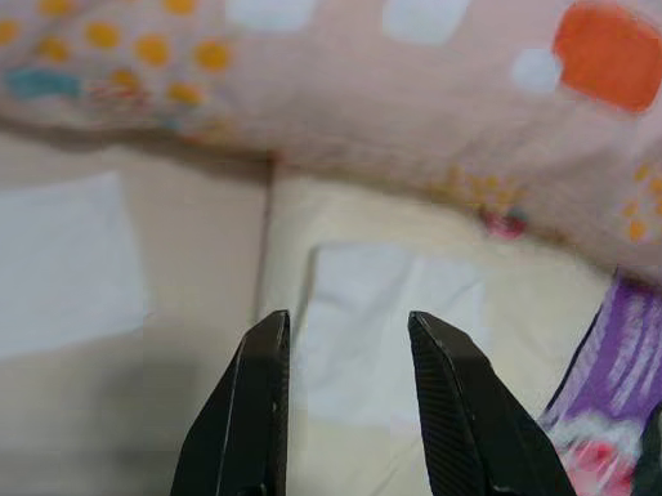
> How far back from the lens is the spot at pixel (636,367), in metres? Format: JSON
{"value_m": 0.347}
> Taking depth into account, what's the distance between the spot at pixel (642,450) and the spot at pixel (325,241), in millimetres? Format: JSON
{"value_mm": 245}
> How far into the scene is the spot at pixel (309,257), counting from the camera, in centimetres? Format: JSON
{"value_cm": 30.3}
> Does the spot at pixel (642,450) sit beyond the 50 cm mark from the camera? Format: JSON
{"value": false}
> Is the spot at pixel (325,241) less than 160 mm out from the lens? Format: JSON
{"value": false}
